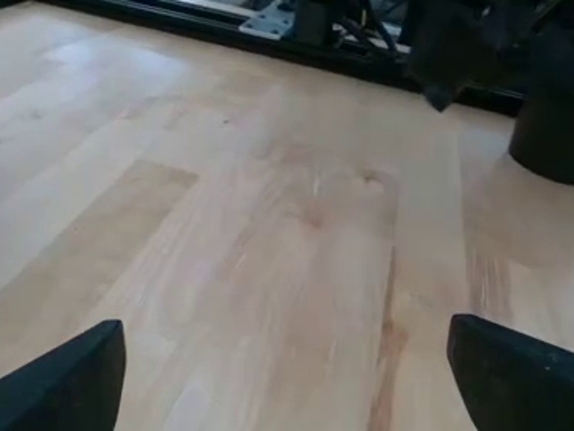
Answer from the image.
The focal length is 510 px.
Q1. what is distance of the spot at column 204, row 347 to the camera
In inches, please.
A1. About 9.4 in.

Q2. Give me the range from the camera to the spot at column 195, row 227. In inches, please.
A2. About 12.3 in.

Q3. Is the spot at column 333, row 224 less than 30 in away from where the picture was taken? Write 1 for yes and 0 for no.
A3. 1

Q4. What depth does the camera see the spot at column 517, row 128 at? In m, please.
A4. About 0.484 m.

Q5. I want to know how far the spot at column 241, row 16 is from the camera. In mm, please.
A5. About 649 mm.

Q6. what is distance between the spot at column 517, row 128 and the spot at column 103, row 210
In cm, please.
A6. About 37.6 cm.

